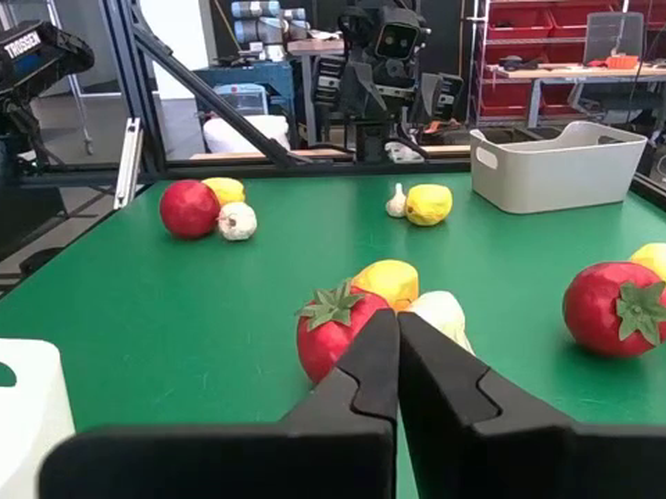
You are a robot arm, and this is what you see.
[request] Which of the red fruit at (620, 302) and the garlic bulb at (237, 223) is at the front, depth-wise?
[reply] red fruit
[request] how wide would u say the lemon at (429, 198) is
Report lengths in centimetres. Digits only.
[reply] 5.4
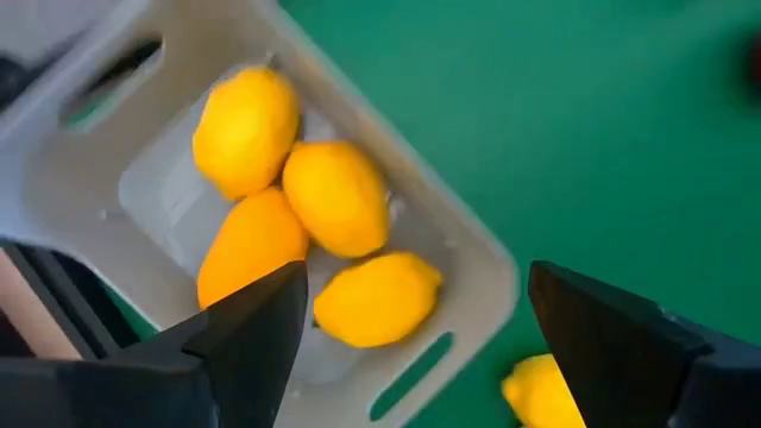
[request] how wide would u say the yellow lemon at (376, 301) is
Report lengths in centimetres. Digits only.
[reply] 5.9
